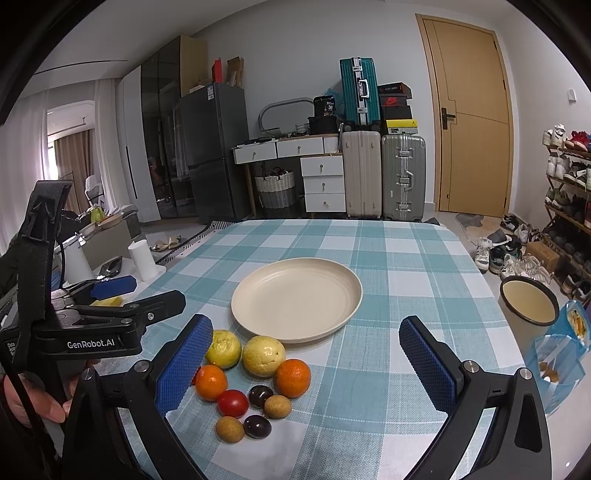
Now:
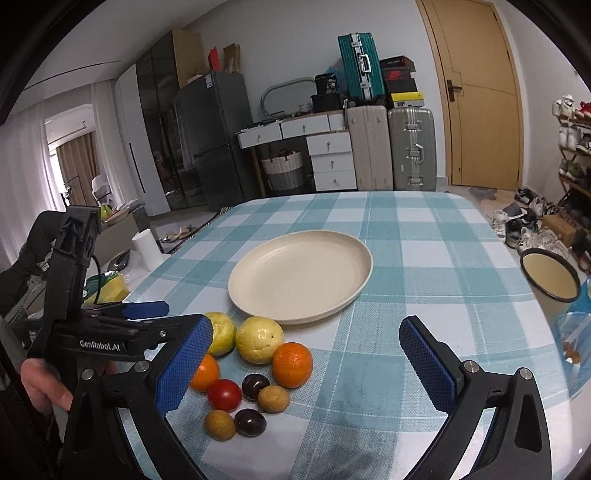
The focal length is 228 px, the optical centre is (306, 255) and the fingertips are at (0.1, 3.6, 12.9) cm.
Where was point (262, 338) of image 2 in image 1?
[268, 355]
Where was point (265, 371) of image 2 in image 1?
[268, 383]
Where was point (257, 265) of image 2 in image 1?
[257, 287]
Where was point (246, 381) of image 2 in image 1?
[252, 391]
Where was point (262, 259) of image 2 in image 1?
[261, 281]
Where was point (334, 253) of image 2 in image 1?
[327, 280]
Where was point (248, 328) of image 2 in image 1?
[255, 346]
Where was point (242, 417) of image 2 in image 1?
[251, 422]
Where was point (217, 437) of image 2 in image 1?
[226, 440]
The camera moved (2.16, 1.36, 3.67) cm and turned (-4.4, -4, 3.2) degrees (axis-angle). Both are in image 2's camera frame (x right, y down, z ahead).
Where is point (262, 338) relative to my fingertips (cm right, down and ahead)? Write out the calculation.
In image 1: (268, 355)
Lens distortion: small
Without the rotation = (268, 355) rotated by (4.4, 4, -3.2) degrees = (290, 335)
Parallax in x = 290 - 262 = 28 px
Pixels from centre = 290 - 306 = -16 px
Depth = (focal length * move right - pixels from centre * move ahead) / parallax = (228 * 2.16 - (-16) * 3.67) / 28 = (492.48 - (-58.72)) / 28 = 551.2 / 28 = 19.7 cm
Right of the camera: about -4.0 cm
Down from the camera: about 7.7 cm
Offset = (right, down, depth) - fingertips = (-4.0, 7.7, 19.7) - (0.1, 3.6, 12.9) = (-4.1, 4.1, 6.8) cm
Would the fingertips close on that exact spot? no
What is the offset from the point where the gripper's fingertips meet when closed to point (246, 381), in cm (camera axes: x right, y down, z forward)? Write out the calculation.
In image 1: (252, 391)
Lens distortion: large, but it mostly cancels out here
Without the rotation = (252, 391) rotated by (4.4, 4, -3.2) degrees = (277, 369)
Parallax in x = 277 - 246 = 31 px
Pixels from centre = 277 - 306 = -29 px
Depth = (focal length * move right - pixels from centre * move ahead) / parallax = (228 * 2.16 - (-29) * 3.67) / 31 = (492.48 - (-106.43)) / 31 = 598.91 / 31 = 19.3 cm
Right of the camera: about -5.9 cm
Down from the camera: about 12.3 cm
Offset = (right, down, depth) - fingertips = (-5.9, 12.3, 19.3) - (0.1, 3.6, 12.9) = (-6.0, 8.7, 6.4) cm
Would the fingertips close on that exact spot? no
